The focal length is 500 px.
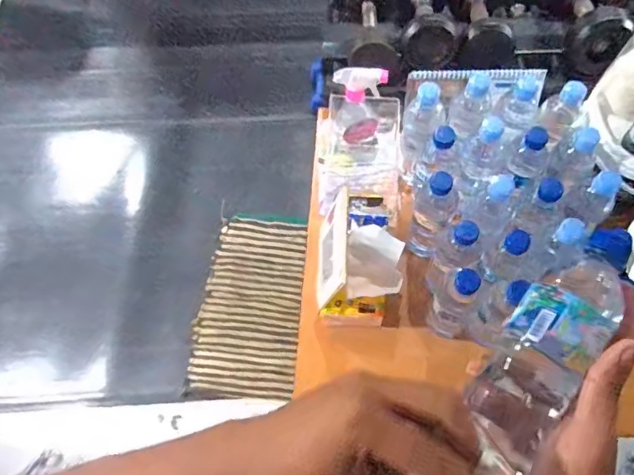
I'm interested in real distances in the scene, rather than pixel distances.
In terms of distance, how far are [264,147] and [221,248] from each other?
1.539 ft

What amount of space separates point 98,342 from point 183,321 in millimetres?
301

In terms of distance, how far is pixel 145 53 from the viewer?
2458 millimetres

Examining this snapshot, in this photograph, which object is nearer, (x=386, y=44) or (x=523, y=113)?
(x=523, y=113)

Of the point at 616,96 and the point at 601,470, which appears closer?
the point at 601,470

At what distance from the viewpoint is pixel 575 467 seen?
27.2 cm

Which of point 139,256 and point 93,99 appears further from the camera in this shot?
point 93,99

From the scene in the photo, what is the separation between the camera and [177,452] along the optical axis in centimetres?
33.5

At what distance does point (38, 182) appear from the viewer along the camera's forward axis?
2329 millimetres

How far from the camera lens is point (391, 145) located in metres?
0.97

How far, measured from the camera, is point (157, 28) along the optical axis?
2510mm

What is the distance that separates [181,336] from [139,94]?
49.75 inches

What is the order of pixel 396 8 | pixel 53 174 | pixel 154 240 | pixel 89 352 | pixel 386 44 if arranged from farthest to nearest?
pixel 53 174
pixel 154 240
pixel 89 352
pixel 396 8
pixel 386 44

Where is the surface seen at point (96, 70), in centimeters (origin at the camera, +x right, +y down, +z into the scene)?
(-99.7, -76.8, 241.1)

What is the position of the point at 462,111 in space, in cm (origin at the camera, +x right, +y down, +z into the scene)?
(23.2, -20.1, 76.9)

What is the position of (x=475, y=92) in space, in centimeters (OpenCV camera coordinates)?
(23.6, -21.6, 71.2)

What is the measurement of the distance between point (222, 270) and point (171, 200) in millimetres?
447

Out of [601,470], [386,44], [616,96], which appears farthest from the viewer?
[386,44]

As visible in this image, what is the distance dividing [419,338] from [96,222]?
162.7 centimetres

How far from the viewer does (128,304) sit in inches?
68.30

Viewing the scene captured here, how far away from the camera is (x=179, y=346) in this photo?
1.74 m

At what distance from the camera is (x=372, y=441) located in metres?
0.25

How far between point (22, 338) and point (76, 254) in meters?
0.34
